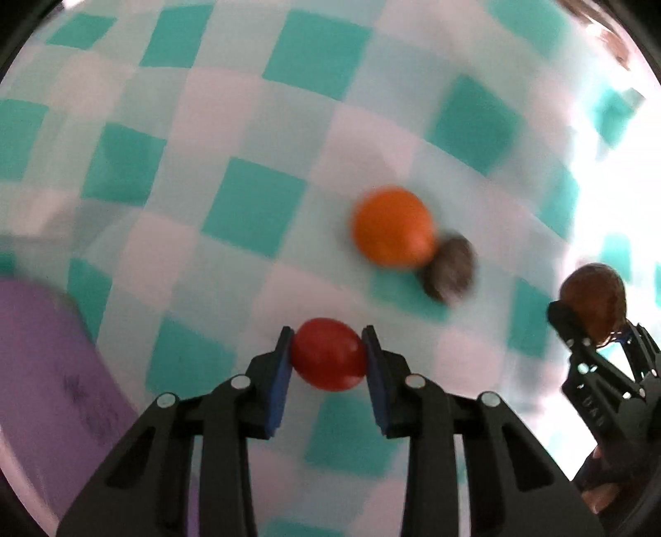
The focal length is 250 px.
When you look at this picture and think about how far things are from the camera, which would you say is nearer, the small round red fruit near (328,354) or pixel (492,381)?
The small round red fruit near (328,354)
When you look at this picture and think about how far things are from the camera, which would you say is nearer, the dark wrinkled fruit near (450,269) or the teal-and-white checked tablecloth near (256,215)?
The dark wrinkled fruit
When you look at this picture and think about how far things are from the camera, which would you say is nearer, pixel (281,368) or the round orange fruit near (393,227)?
Pixel (281,368)
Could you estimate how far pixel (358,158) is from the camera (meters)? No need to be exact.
About 0.14 meters
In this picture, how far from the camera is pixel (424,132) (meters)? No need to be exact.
About 0.13 meters
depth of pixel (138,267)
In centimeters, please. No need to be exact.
About 14 centimeters
